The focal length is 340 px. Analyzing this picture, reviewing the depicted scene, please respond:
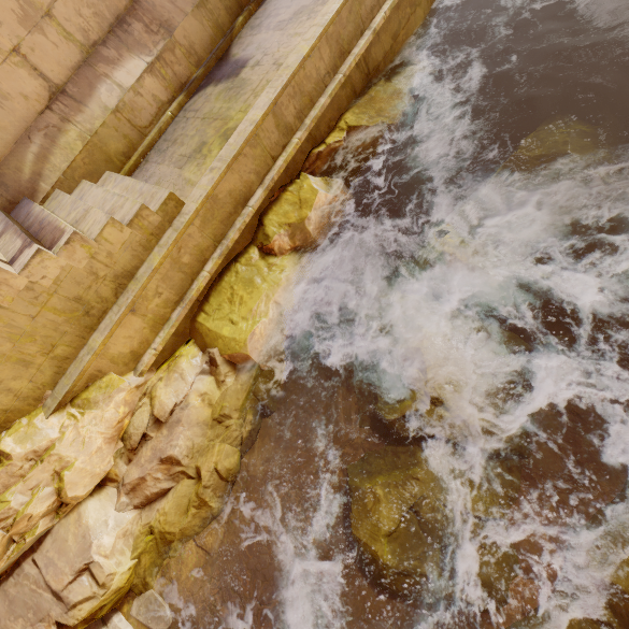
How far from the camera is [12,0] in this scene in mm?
4664

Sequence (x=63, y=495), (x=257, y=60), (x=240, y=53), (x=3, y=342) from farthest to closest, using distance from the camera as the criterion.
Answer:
(x=240, y=53), (x=257, y=60), (x=63, y=495), (x=3, y=342)

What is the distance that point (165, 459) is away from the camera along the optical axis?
446 centimetres

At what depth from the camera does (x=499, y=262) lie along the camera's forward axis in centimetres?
431

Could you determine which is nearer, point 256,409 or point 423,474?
point 423,474

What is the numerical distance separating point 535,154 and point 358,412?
168 inches

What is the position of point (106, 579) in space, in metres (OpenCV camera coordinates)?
(-2.38, 3.03, 3.99)

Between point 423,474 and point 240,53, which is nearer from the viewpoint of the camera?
point 423,474

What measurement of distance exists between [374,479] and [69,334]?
4.04 m

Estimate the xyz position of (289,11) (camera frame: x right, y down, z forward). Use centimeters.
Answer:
(-42, -517, 583)

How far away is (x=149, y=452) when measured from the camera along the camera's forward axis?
4607mm

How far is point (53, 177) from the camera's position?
17.6ft

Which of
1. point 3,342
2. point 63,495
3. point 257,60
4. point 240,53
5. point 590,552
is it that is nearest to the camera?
point 590,552

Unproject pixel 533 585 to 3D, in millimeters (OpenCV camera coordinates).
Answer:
(1968, 2430, 3089)

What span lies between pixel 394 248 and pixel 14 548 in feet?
21.1

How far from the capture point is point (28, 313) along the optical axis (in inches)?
153

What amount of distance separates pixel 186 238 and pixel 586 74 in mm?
6855

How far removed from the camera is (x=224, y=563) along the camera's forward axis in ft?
13.6

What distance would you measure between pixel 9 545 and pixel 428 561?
467 centimetres

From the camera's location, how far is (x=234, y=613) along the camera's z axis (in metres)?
3.92

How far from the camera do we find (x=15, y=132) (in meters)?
5.16

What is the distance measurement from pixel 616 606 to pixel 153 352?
546 centimetres

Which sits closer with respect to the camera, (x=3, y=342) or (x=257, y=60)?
(x=3, y=342)
